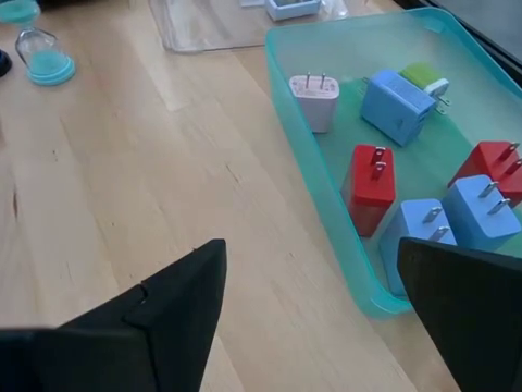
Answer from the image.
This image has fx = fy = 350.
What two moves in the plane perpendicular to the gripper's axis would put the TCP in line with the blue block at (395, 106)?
The alignment correction needed for the blue block at (395, 106) in the tool frame is 3.4 in right and 0.8 in up.
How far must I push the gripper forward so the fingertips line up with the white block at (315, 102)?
The forward distance from the fingertips along the gripper's pointing direction to the white block at (315, 102) is 8.5 in.
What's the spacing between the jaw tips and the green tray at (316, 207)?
Measured from the fingertips, the green tray at (316, 207) is 7.3 in away.
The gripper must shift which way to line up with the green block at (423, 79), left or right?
Relative to the end effector, the green block at (423, 79) falls on the right.
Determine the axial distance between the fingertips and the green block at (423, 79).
Only counting the approach direction, the green block at (423, 79) is forward of the fingertip plane by 10.1 in.
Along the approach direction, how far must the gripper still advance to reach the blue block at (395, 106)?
In the gripper's forward direction, the gap from the tips to the blue block at (395, 106) measures 8.5 in.
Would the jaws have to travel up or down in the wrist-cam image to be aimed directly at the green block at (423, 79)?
From the wrist cam's viewpoint, getting the tool on the green block at (423, 79) means going up.
